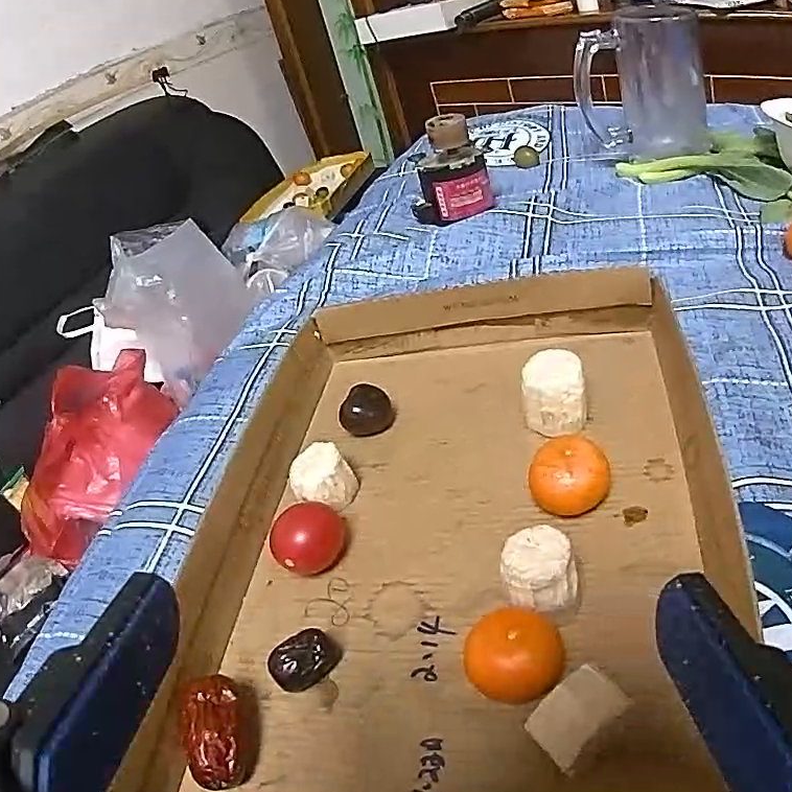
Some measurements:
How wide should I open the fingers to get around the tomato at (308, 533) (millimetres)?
~30 millimetres.
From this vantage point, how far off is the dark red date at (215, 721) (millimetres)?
~196 millimetres.
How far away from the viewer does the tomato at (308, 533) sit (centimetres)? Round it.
~26 centimetres.
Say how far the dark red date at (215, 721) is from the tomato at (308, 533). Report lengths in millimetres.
~87 millimetres.
